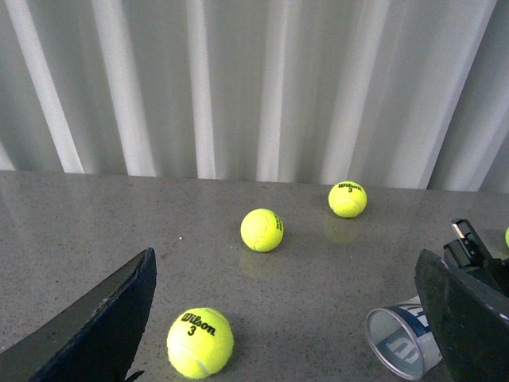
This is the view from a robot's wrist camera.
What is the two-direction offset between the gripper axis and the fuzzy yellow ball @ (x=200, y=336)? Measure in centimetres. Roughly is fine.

left by 6 cm, down by 20 cm

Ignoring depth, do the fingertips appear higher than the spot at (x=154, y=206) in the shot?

no

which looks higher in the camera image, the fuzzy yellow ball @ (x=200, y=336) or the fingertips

the fingertips

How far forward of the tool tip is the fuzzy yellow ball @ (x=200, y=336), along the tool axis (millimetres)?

roughly 119 mm

